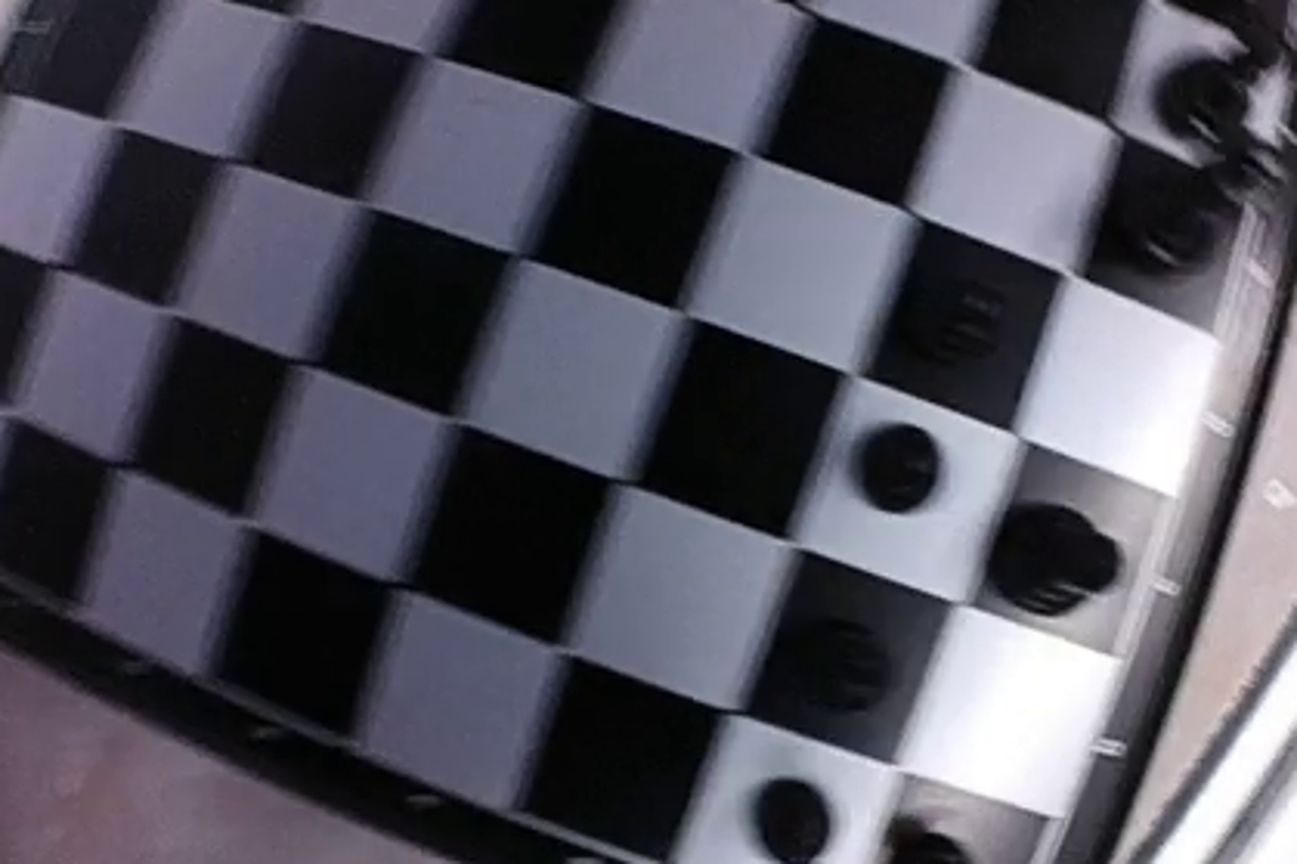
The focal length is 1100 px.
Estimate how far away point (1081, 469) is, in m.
0.193
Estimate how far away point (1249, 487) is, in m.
0.211
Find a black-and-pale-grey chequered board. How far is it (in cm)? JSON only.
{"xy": [503, 106], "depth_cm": 19.2}
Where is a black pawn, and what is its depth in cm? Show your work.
Pixel: (790, 816)
Opposite edges: (759, 791), (821, 852)
Size in pixels = sqrt((821 - 759)**2 + (852 - 791)**2) = 87 px
Physical size ~ 1.6 cm
Distance = focal length * physical size / size in pixels = 1100 * 1.6 / 87 = 20.2 cm
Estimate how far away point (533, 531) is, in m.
0.189
